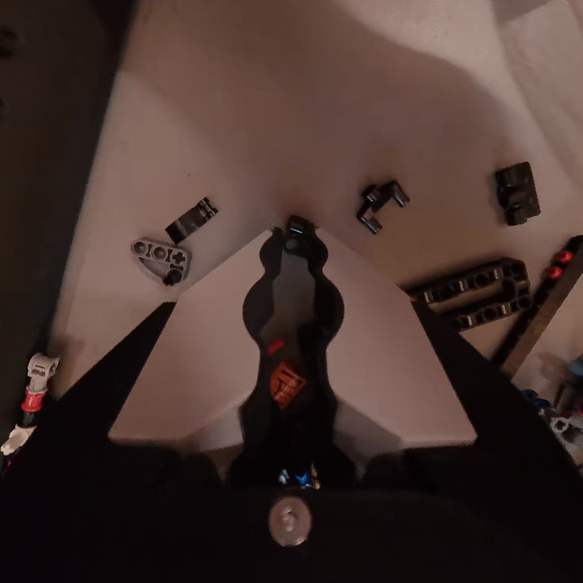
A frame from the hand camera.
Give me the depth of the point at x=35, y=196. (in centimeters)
13.4 centimetres
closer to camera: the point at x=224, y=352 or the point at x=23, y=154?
The point at x=224, y=352
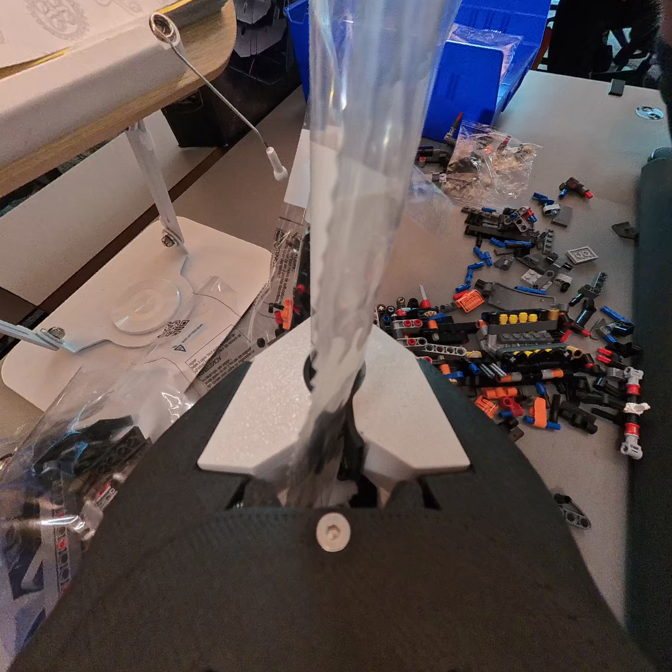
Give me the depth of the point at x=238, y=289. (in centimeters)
28.1 centimetres
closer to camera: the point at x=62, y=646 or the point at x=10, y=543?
The point at x=62, y=646
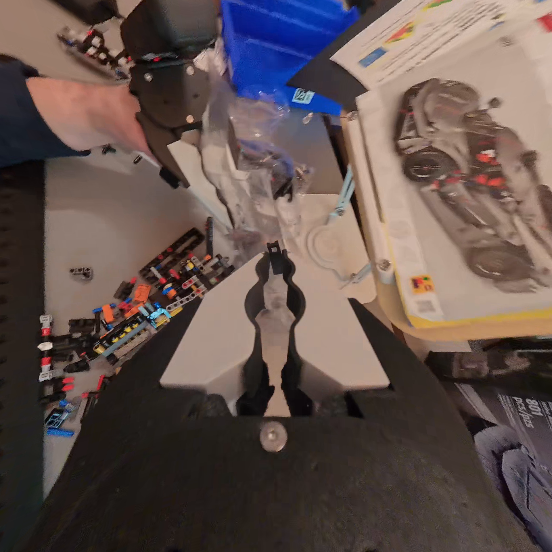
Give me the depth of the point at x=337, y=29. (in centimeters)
54.8 centimetres
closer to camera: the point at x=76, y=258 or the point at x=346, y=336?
The point at x=346, y=336
